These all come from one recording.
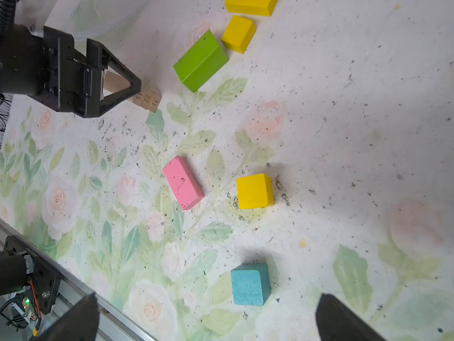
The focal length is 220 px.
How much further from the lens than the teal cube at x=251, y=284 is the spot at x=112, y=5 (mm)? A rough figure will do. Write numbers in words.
One hundred ninety-seven millimetres
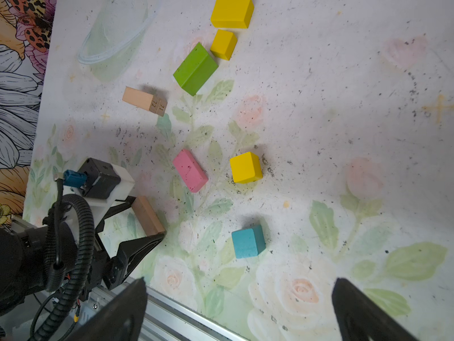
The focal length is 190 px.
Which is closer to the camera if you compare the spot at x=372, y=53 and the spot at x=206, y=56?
The spot at x=372, y=53
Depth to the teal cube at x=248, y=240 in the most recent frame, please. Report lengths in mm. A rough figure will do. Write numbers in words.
Two hundred eighteen millimetres
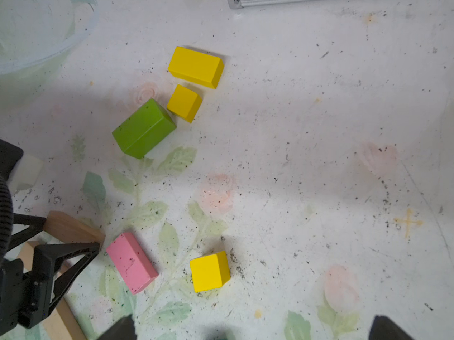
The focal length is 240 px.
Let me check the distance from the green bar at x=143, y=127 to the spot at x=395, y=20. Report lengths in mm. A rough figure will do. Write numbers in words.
Two hundred ninety-six millimetres
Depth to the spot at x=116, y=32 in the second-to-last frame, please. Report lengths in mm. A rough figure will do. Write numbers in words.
Four hundred forty-seven millimetres
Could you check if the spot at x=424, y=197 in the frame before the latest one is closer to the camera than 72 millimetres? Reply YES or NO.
NO
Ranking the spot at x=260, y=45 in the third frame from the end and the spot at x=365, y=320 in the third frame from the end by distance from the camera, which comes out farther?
The spot at x=260, y=45 in the third frame from the end
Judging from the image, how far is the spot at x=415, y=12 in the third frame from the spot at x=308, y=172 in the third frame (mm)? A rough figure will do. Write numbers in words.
One hundred ninety-seven millimetres
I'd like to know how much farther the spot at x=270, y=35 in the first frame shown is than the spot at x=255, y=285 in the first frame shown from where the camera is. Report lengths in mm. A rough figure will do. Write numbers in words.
Sixty-five millimetres
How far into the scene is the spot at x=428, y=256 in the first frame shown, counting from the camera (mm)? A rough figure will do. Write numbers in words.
One hundred ninety-one millimetres
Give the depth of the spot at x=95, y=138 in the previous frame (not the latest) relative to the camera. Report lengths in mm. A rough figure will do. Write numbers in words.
Four hundred forty-two millimetres
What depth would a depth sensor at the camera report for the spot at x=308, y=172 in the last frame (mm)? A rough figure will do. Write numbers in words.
Two hundred fifty-one millimetres
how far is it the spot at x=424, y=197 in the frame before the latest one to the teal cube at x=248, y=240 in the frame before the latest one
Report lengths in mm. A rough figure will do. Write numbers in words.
One hundred eighty millimetres
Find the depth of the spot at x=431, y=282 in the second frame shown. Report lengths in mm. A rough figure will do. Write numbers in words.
One hundred sixty millimetres
